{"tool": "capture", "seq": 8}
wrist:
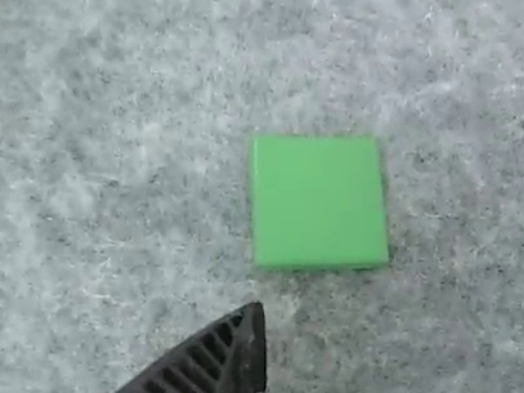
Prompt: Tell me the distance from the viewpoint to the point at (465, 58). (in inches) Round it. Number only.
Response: 7

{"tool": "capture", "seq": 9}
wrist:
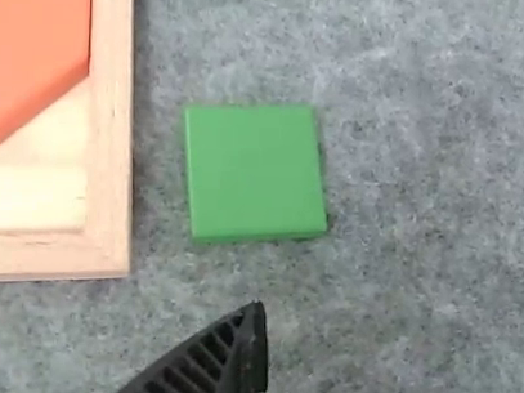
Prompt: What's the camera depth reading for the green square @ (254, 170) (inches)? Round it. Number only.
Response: 6

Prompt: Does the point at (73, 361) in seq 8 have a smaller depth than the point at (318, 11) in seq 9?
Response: Yep

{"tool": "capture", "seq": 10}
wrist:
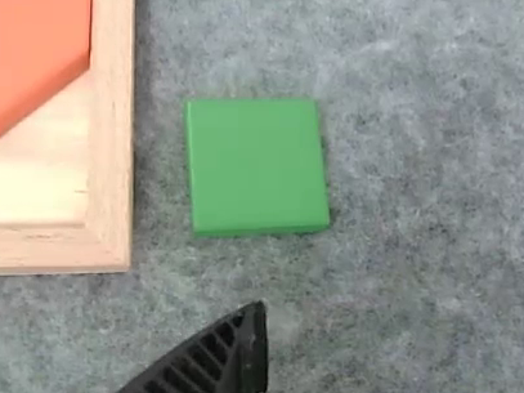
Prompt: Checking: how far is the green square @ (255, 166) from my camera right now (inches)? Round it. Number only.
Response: 6

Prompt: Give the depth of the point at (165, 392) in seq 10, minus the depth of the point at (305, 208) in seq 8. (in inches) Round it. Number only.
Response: -2

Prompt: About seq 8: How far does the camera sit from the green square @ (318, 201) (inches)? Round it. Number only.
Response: 6

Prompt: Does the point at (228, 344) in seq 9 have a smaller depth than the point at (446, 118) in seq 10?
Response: Yep

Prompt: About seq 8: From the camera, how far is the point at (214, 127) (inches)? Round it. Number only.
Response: 7

